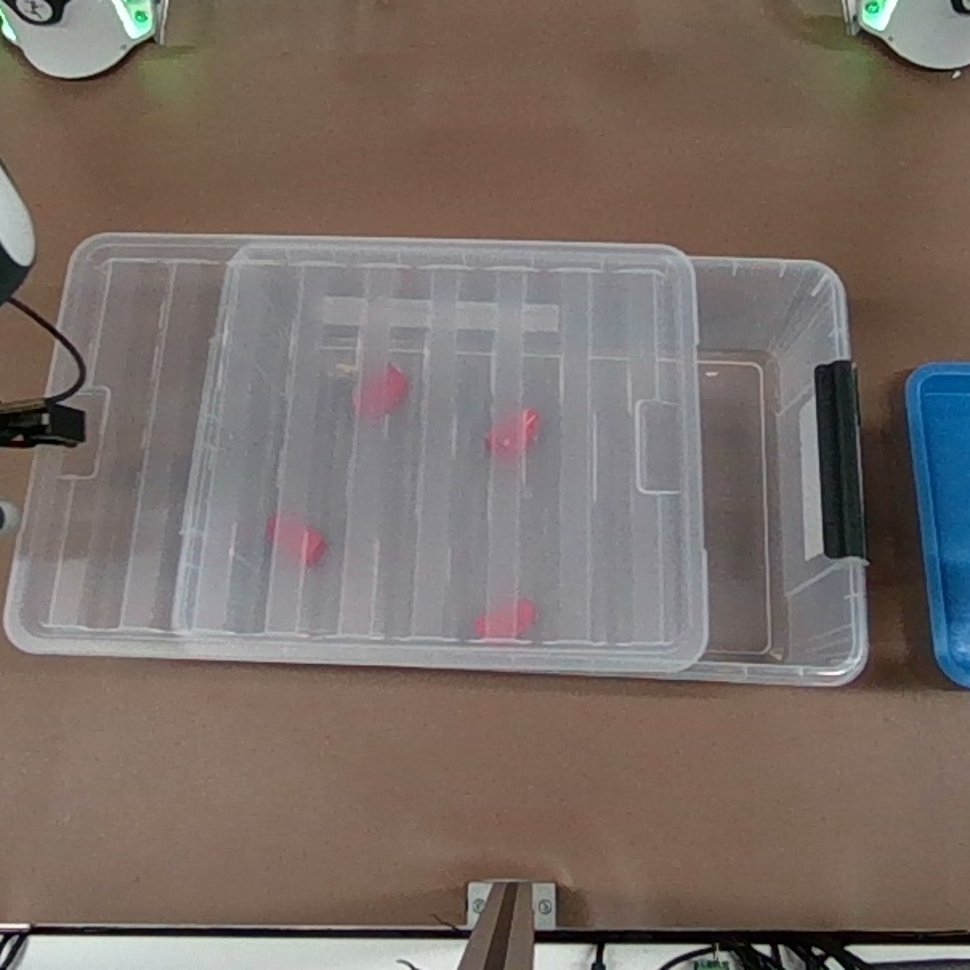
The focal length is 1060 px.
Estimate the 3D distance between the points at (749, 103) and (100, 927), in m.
1.116
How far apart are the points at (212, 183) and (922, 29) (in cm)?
86.0
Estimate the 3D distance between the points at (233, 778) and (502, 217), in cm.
66.6
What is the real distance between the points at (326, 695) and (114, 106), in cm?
75.7
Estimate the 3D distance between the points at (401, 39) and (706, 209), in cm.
43.3
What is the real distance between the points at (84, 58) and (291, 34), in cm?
25.0
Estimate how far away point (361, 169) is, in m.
1.250
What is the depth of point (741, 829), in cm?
99.0
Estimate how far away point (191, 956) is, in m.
0.973
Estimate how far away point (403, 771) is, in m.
1.013
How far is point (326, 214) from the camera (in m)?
1.234
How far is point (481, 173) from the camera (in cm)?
124.7
